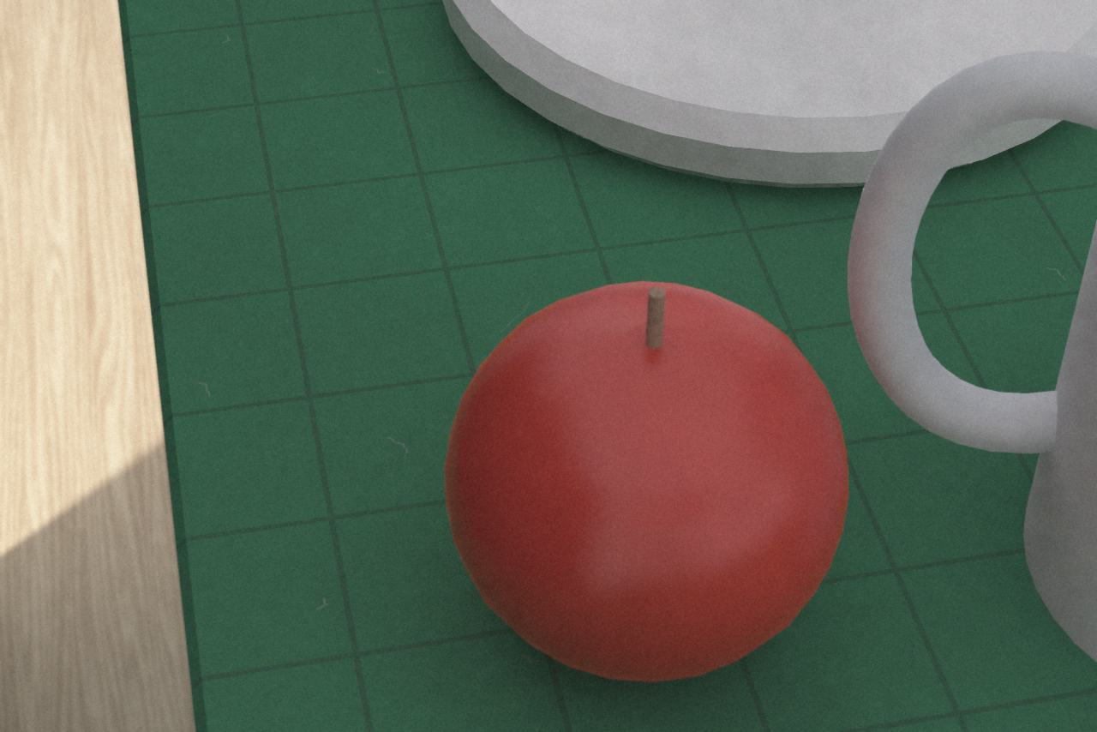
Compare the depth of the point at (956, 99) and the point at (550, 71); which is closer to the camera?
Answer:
The point at (956, 99).
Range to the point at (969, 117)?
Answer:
11.8 inches.
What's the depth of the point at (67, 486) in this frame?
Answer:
64.3 inches.
